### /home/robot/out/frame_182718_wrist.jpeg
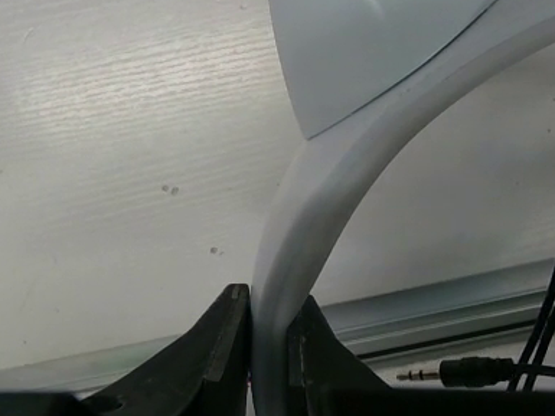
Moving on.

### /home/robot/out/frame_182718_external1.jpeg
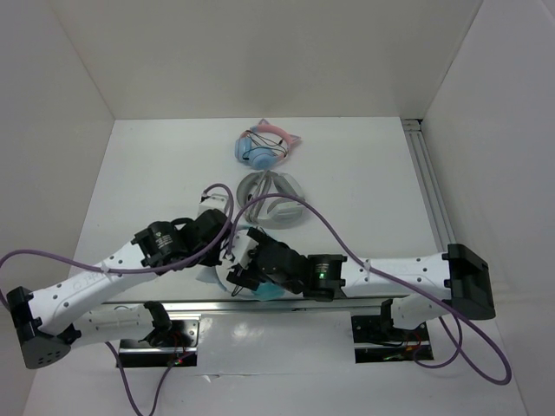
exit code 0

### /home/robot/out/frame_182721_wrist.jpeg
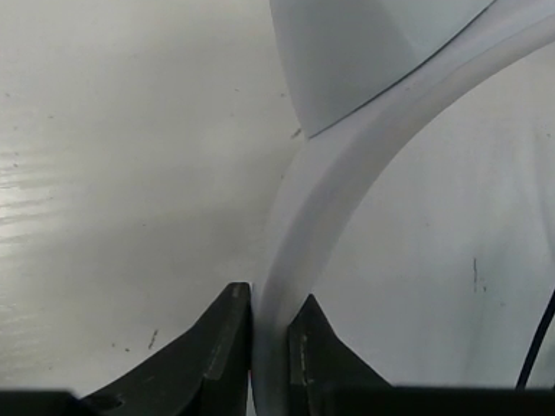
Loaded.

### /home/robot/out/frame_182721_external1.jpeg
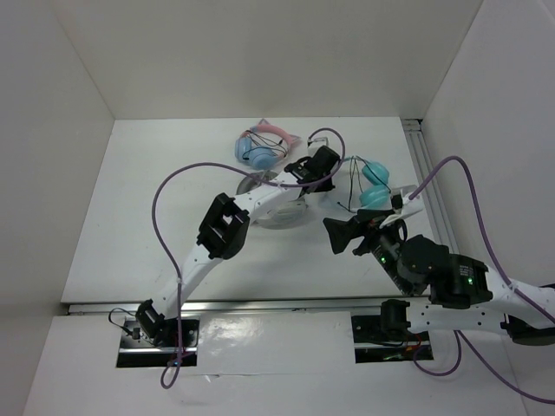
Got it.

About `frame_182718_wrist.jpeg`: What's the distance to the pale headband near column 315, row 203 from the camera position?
About 10.8 cm.
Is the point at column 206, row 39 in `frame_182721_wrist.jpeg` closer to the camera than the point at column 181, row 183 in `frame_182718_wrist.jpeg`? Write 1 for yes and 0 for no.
1
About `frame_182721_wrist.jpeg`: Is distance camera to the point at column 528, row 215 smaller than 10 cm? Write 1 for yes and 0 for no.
0
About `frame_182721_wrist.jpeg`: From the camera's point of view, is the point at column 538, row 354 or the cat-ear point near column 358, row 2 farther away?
The point at column 538, row 354.
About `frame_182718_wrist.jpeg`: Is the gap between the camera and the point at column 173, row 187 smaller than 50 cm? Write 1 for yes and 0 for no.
1
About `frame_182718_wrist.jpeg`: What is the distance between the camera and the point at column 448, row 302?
About 31.6 cm.
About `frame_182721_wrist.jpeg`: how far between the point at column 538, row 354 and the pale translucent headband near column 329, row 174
About 15.4 cm.
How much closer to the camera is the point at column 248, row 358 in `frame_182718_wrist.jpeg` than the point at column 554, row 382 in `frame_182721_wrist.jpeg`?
9.0 cm.
